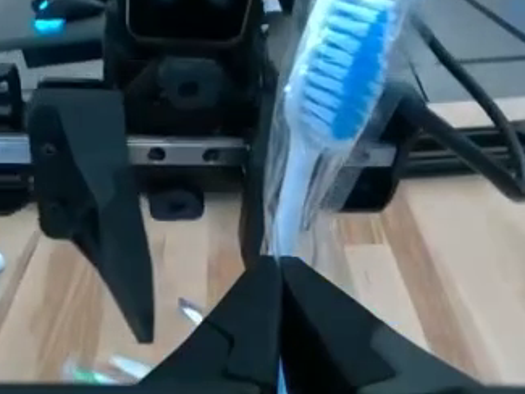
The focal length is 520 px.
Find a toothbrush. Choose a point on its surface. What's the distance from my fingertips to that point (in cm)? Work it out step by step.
Where the fingertips would meet: pixel (278, 275), depth ~ 10.9 cm
Toothbrush: pixel (336, 78), depth ~ 10.7 cm
Ahead = object depth - fingertip depth = 10.7 - 10.9 = -0.2 cm
Right of the fingertips ~ 1.2 cm
Down from the fingertips ~ -4.1 cm
Total distance = sqrt(ahead**2 + right**2 + down**2) = sqrt((-0.2)**2 + 1.2**2 + (-4.1)**2) = 4.3 cm
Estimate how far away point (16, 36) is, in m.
0.886
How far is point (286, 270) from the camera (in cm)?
9.6
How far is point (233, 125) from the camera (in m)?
0.199
